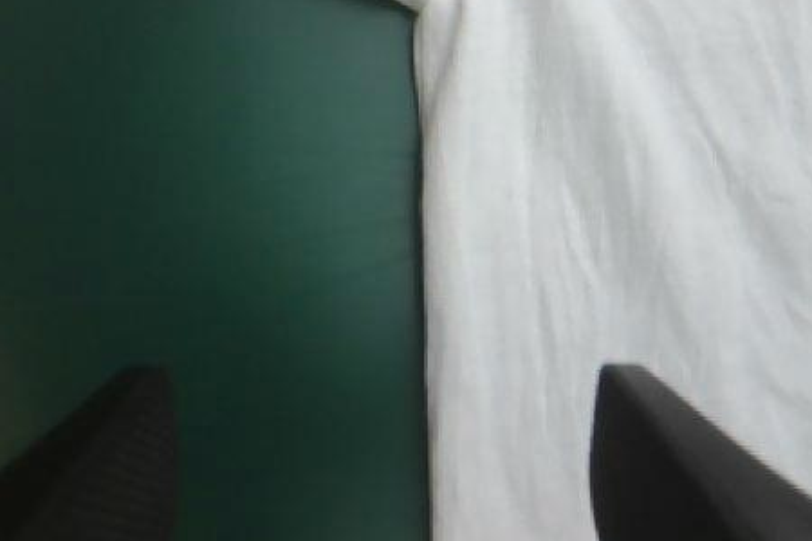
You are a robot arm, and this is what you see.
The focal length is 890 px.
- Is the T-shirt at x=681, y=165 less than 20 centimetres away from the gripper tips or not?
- Yes.
